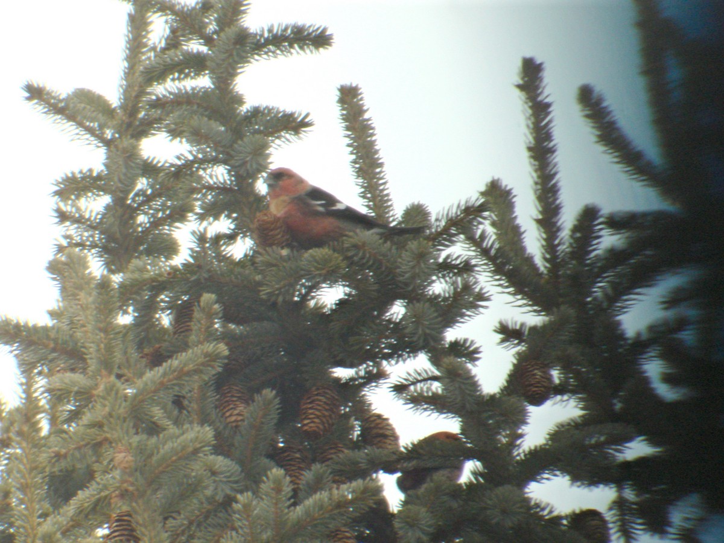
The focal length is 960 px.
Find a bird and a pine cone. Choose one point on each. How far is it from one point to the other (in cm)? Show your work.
Bird: at (318, 212), depth ≈ 100.3 cm
Pine cone: at (319, 410), depth ≈ 83.5 cm
Difference across the image ≈ 18.2 cm
Depth difference = 100.3 - 83.5 = 16.8 cm
Total distance = sqrt(difference across the image^2 + depth difference^2) = sqrt(18.2^2 + 16.8^2) = 24.8 cm
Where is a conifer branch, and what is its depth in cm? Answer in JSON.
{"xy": [543, 166], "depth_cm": 86.1}
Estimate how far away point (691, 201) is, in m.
0.595
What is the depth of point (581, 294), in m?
0.815
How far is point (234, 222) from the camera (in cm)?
98.3
